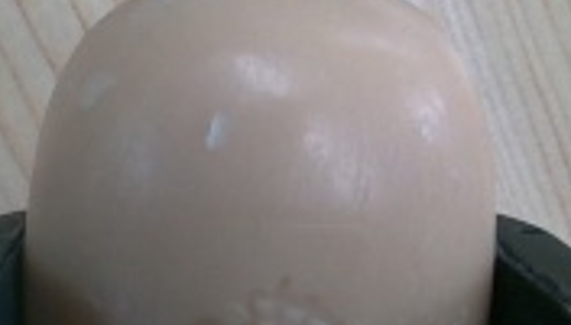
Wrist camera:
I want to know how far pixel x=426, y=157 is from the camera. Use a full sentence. Pixel x=426, y=157 lies at roughly 3.1 inches from the camera.
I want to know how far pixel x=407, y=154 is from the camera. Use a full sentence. Pixel x=407, y=154 lies at roughly 3.0 inches from the camera.
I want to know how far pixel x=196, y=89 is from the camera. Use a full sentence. Pixel x=196, y=89 lies at roughly 2.9 inches from the camera.
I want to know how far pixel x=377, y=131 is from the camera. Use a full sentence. Pixel x=377, y=131 lies at roughly 3.0 inches from the camera.
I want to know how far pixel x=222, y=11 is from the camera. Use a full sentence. Pixel x=222, y=11 lies at roughly 3.1 inches from the camera.
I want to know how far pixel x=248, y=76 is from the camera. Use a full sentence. Pixel x=248, y=76 lies at roughly 2.9 inches from the camera.
